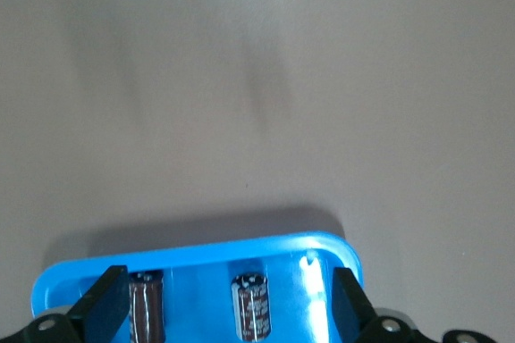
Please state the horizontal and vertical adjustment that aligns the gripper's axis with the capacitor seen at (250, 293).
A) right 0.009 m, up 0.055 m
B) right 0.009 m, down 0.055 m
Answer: B
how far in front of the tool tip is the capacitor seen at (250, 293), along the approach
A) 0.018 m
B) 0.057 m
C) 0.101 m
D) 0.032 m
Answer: C
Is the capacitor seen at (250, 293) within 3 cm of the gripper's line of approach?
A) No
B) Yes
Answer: A
